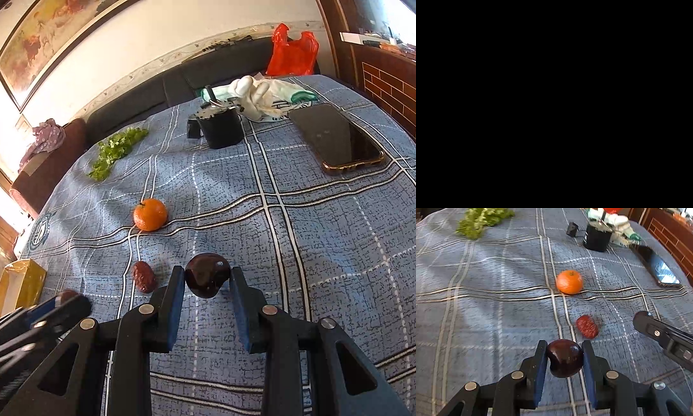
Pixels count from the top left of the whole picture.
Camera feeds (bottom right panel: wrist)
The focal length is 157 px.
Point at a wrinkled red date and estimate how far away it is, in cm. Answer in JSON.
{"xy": [587, 326], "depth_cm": 18.1}
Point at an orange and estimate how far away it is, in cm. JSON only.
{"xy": [569, 282], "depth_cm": 21.2}
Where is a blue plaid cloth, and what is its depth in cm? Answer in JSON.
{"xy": [489, 285], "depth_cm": 20.7}
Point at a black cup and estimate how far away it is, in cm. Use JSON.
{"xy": [597, 238], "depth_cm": 30.0}
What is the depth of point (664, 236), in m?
0.892
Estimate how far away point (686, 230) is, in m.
0.673
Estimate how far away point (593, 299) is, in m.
0.225
